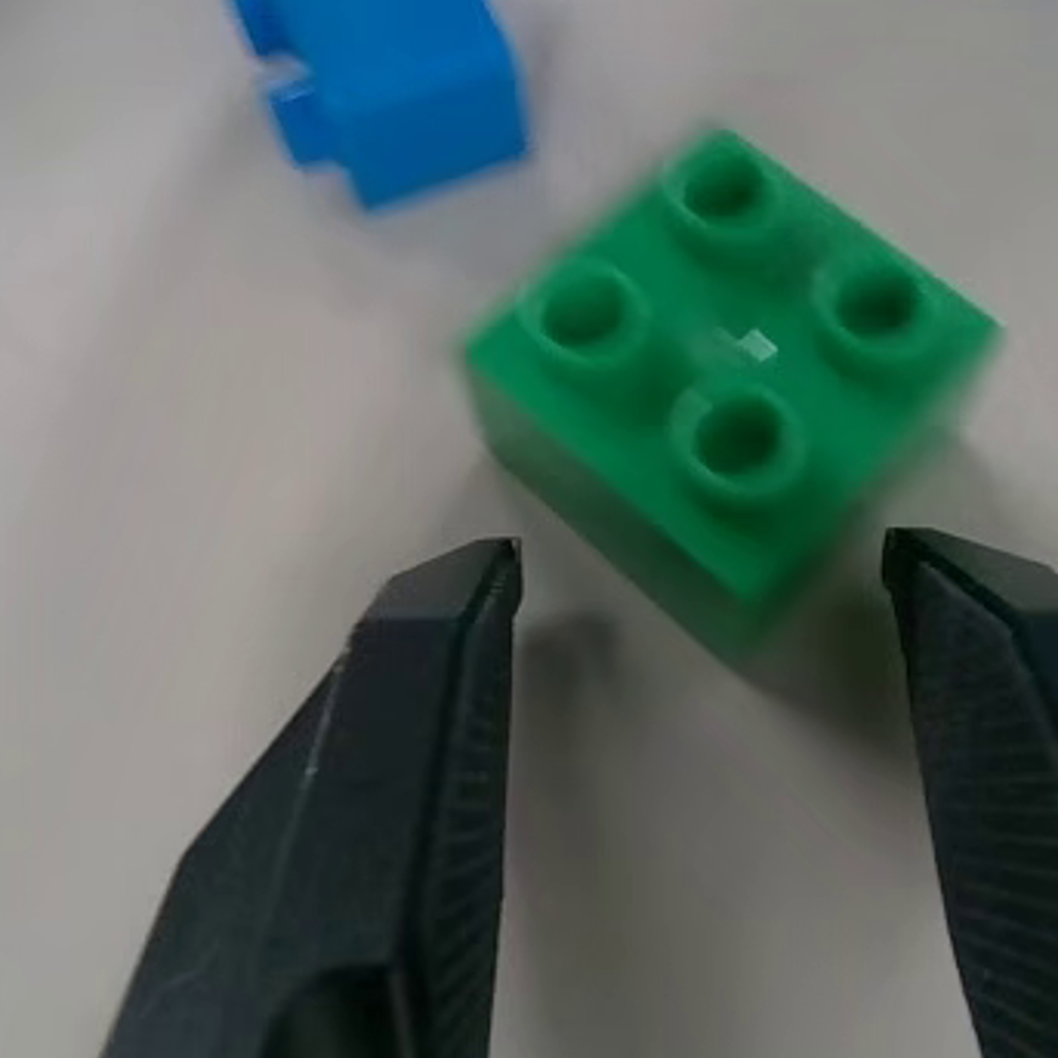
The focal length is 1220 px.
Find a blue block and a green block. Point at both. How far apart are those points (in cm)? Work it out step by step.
Blue block: pixel (399, 90), depth ≈ 11.3 cm
Green block: pixel (720, 368), depth ≈ 9.3 cm
Gap in the image plane ≈ 4.0 cm
Depth gap = 11.3 - 9.3 = 2.0 cm
Straight-line distance = √(gap in the image plane² + depth gap²) = √(4.0² + 2.0²) = 4.5 cm
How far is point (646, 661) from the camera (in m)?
0.105
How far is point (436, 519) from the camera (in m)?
0.110
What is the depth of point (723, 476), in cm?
8.9
